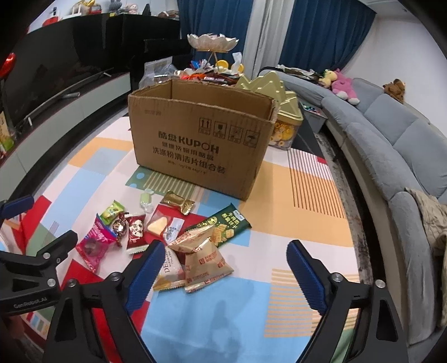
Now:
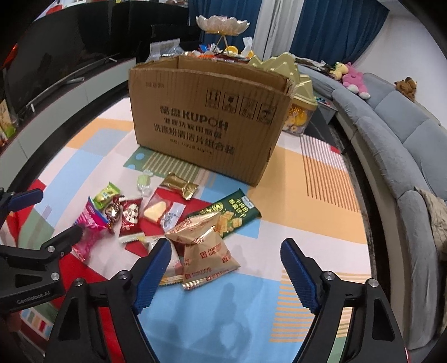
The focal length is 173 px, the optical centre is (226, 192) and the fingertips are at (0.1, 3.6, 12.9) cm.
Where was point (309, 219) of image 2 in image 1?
[296, 227]
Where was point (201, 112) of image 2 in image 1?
[195, 137]
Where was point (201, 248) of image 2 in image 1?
[199, 256]
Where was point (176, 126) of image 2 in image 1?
[173, 149]
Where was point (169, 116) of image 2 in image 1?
[166, 141]
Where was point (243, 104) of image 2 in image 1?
[231, 131]
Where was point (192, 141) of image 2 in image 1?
[187, 163]
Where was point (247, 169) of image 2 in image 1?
[237, 186]
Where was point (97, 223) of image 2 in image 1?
[107, 237]
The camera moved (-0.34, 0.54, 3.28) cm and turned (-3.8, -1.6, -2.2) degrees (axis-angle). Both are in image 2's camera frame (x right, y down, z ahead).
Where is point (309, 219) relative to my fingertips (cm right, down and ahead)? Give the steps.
Same point in image 1: (296, 227)
Lens distortion: small
Without the rotation = (296, 227) rotated by (3.8, 1.6, 2.2) degrees = (300, 218)
Disparity in x = 300 - 309 = -9 px, too small to triangulate
Estimated depth ~ 24.9 cm
Right of the camera ~ 13.3 cm
Down from the camera ~ 4.3 cm
From the fingertips = (right, down, depth) - fingertips = (13.3, 4.3, 24.9) - (0.1, 3.6, 12.9) = (13.2, 0.7, 12.0) cm
Between the fingers? no
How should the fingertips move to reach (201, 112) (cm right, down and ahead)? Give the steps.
Same point in image 1: (195, 137)
Lens distortion: too large to triangulate
Estimated depth ~ 19.8 cm
Right of the camera ~ -3.1 cm
Down from the camera ~ -10.0 cm
From the fingertips = (right, down, depth) - fingertips = (-3.1, -10.0, 19.8) - (0.1, 3.6, 12.9) = (-3.2, -13.6, 6.9) cm
Between the fingers? no
